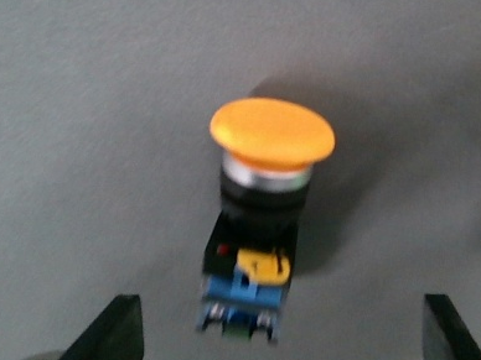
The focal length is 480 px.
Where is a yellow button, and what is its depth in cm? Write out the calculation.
Position in the image: (278, 135)
Edge pixels: (210, 125), (334, 143)
Span in pixels = sqrt((334 - 210)^2 + (143 - 125)^2) = 125 px
Actual span ≈ 3.9 cm
Depth = focal length * actual span / span in pixels = 480 * 3.9 / 125 = 15.0 cm
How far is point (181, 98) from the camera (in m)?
0.168
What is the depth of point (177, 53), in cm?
16.2
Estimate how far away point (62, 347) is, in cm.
21.7
